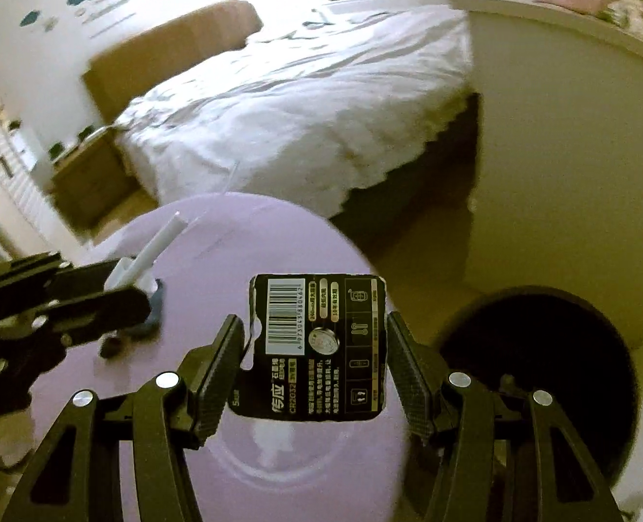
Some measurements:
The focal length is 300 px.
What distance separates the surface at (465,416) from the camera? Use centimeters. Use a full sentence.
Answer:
The distance between the lens and the surface at (465,416) is 6.8 cm.
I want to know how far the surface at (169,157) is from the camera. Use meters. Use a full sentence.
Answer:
The z-distance from the camera to the surface at (169,157) is 0.734 m.
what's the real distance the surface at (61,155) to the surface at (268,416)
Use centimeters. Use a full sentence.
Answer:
A straight line from the surface at (61,155) to the surface at (268,416) would be 236.3 cm long.
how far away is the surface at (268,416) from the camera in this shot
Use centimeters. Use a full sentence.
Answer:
Along the camera's viewing axis, the surface at (268,416) is 11.1 cm out.
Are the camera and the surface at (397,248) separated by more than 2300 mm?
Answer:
No
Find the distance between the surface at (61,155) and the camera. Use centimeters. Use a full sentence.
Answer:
The depth of the surface at (61,155) is 141.7 cm.
